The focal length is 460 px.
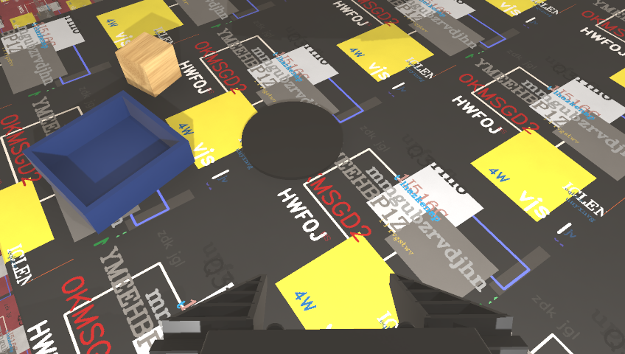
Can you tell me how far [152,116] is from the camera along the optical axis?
424 mm

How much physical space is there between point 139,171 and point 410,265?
0.779ft

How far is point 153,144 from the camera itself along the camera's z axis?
1.439 feet

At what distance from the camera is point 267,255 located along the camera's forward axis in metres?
0.37

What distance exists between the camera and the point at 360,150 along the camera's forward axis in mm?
438

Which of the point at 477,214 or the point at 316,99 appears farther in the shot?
the point at 316,99

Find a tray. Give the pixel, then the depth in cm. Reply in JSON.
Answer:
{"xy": [110, 159], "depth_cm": 42.7}

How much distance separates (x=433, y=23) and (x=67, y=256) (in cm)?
46.9

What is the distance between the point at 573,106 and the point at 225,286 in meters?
0.39

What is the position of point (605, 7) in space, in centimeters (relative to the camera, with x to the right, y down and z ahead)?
(37.4, -21.6, 58.2)

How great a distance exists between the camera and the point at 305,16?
0.57m

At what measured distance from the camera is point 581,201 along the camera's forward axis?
0.40 meters

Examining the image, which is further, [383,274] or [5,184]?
[5,184]

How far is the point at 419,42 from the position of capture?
0.54 m

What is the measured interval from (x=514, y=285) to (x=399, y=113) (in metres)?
0.20

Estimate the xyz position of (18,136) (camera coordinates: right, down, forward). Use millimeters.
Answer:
(-289, -40, 449)

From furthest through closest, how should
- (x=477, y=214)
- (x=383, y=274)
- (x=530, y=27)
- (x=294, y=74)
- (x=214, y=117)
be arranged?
(x=530, y=27)
(x=294, y=74)
(x=214, y=117)
(x=477, y=214)
(x=383, y=274)

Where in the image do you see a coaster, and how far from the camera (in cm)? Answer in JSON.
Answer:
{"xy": [292, 140], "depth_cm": 44.0}

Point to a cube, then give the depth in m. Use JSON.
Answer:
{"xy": [149, 63], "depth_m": 0.454}

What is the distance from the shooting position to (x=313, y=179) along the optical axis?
417 mm
